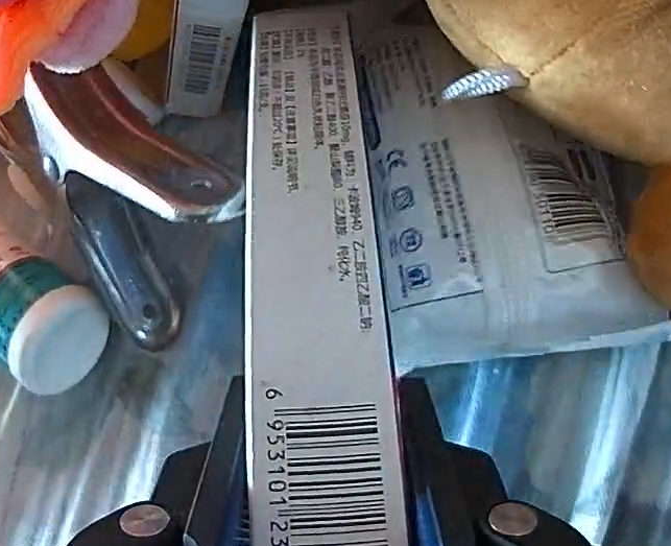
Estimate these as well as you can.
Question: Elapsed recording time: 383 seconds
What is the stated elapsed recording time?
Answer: The stated elapsed recording time is 383 seconds.

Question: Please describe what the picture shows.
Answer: The picture shows a long white box between two dark gripper jaws, surrounded by a white packet, a shiny metal object, a cylindrical item with a white cap, another white box and some plush items on a shiny surface.

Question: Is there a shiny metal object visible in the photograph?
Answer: Yes, a shiny metal object is visible on the left side.

Question: Please tell me the depth of the white packet located at (499, 227) as seen from the camera.
Answer: That's 13.6 cm.

Question: I'm wondering how far the long grey medicine box located at (315, 246) is from the point at (42, 323).
Answer: My estimate is 8.5 cm.

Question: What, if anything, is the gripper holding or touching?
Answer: The gripper appears to be holding a long white box with printed text and a barcode.

